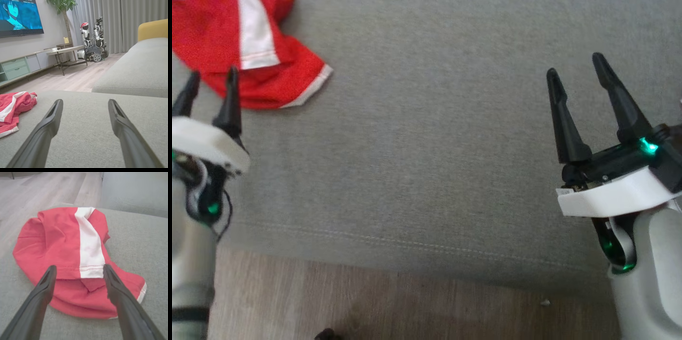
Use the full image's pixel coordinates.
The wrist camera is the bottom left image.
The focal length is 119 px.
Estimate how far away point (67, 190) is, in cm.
137.9
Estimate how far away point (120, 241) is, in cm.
25.4
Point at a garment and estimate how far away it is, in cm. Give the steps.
Position in the image: (64, 238)
Edges: (43, 210), (109, 318)
Apparent size = sqrt((109 - 43)^2 + (318 - 210)^2) = 127 px
True size ≈ 18.0 cm
Depth = focal length * true size / apparent size = 119 * 18.0 / 127 = 16.9 cm
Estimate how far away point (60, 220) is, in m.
0.19
